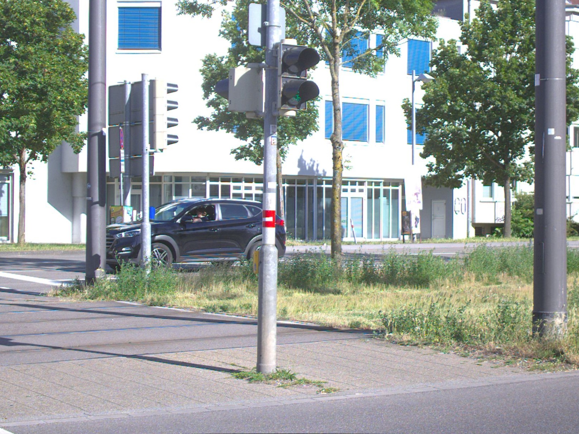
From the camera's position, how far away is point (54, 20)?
36.5 metres

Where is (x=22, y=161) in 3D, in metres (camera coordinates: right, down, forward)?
(-9.47, -1.96, 43.94)

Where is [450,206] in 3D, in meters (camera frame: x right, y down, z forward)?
(8.19, -0.53, 63.28)

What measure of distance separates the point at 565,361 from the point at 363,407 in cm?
317

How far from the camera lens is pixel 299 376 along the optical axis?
10464 mm

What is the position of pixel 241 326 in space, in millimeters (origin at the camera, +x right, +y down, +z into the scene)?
(-581, 1307, 14929)

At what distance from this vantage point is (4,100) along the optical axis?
3556 centimetres

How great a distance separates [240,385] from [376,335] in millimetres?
3736

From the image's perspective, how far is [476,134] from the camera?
46.0 metres

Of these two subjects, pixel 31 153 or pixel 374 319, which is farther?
pixel 31 153

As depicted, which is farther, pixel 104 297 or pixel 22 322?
pixel 104 297

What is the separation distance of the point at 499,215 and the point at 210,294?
155 ft

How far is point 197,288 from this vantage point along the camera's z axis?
773 inches

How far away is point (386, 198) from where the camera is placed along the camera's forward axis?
58053 millimetres

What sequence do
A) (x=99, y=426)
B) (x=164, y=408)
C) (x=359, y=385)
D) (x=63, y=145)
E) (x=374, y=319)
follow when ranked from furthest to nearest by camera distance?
(x=63, y=145), (x=374, y=319), (x=359, y=385), (x=164, y=408), (x=99, y=426)

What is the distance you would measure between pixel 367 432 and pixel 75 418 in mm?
2038

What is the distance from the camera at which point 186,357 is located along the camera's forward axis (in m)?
11.7

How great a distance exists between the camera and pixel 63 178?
52.2 meters

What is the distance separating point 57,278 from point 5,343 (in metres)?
12.0

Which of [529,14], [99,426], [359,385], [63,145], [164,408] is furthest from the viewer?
[529,14]

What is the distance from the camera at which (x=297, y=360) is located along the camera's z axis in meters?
11.6

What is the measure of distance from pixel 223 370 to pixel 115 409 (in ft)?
6.38

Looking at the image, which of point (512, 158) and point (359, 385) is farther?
point (512, 158)
